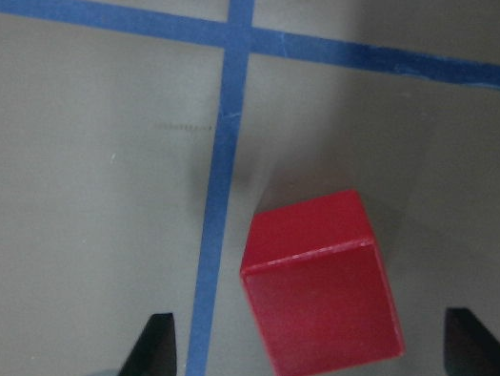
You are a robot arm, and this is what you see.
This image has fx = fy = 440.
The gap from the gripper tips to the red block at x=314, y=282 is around 2.4 cm.
